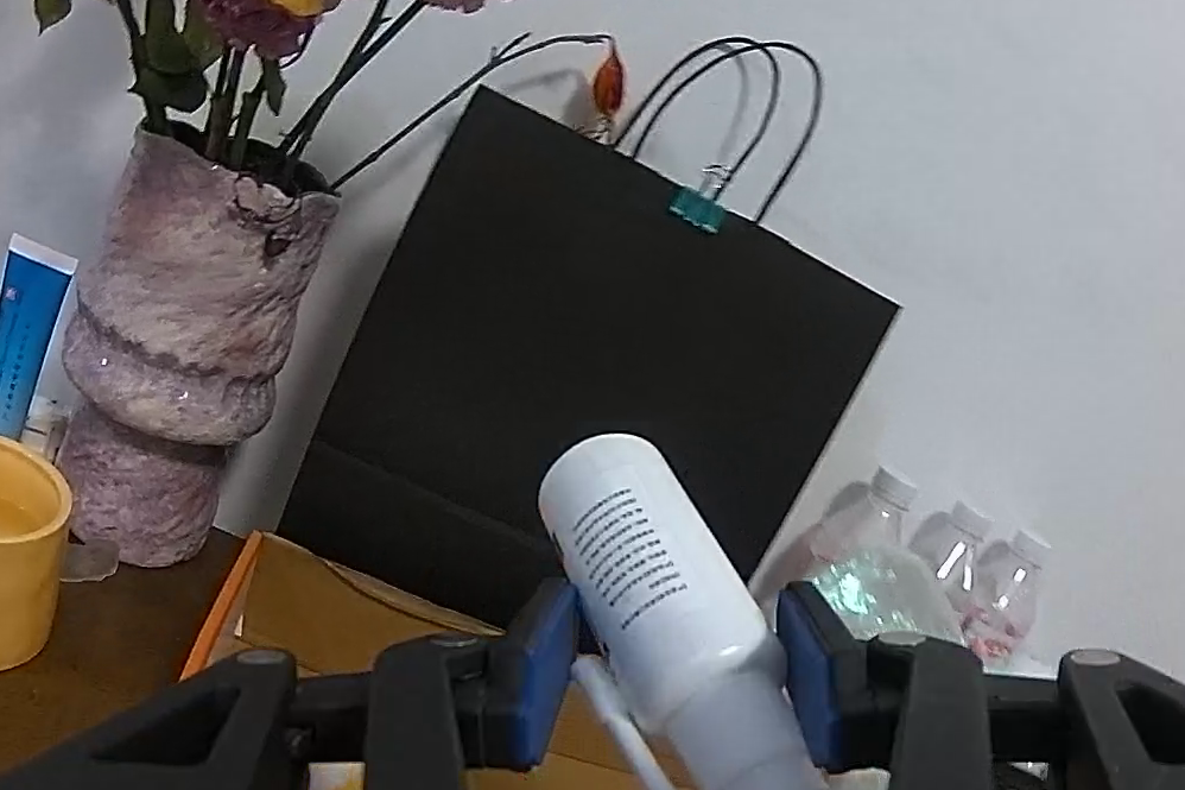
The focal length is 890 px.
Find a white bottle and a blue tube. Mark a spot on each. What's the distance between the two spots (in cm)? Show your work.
White bottle: pixel (648, 564), depth: about 14.5 cm
Blue tube: pixel (25, 333), depth: about 40.0 cm
Offset across the image: about 36.8 cm
Depth offset = 40.0 - 14.5 = 25.5 cm
Distance = sqrt(offset across the image^2 + depth offset^2) = sqrt(36.8^2 + 25.5^2) = 44.8 cm
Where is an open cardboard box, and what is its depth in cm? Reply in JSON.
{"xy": [334, 630], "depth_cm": 43.9}
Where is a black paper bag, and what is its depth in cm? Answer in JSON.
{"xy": [571, 345], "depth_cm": 44.5}
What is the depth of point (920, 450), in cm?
63.3
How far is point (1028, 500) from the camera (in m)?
0.667
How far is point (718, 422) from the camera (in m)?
0.467
